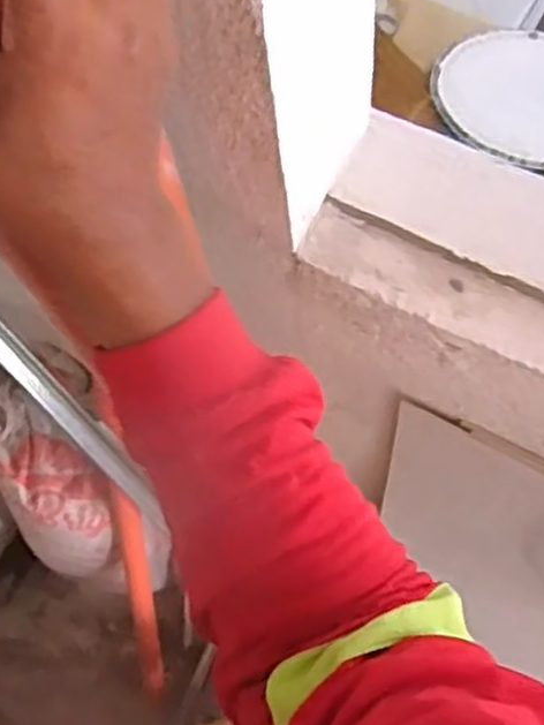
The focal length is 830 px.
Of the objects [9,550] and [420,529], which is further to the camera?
[9,550]

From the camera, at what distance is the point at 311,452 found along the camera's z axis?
0.37m

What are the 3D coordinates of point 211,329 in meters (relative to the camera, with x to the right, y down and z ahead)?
(-0.024, -0.014, 0.341)

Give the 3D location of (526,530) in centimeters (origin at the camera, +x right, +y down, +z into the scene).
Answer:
(28.0, 18.5, 90.1)

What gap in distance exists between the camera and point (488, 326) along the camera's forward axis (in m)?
0.61

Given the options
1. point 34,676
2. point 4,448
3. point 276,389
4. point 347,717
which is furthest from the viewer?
point 34,676

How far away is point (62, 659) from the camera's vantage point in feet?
6.49

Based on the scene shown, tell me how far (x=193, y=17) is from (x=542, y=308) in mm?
323

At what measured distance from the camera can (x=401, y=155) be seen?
0.66 m

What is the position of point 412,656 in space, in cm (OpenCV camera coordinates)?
(5.5, 11.6, 32.5)

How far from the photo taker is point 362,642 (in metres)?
0.34

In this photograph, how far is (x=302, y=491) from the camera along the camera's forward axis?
14.06 inches

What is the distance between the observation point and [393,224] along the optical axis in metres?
0.64

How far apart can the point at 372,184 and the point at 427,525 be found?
55.1 cm

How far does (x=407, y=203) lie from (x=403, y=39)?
776 mm

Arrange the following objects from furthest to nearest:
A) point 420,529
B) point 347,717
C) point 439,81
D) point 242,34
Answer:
1. point 439,81
2. point 420,529
3. point 242,34
4. point 347,717

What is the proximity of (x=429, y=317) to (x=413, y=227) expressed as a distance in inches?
2.97

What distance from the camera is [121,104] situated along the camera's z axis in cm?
28.4

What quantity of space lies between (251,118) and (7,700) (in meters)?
1.84

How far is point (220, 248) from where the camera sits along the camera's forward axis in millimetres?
711

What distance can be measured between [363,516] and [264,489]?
58 millimetres

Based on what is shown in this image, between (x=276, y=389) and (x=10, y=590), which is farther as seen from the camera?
(x=10, y=590)

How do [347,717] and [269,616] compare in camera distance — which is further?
[269,616]
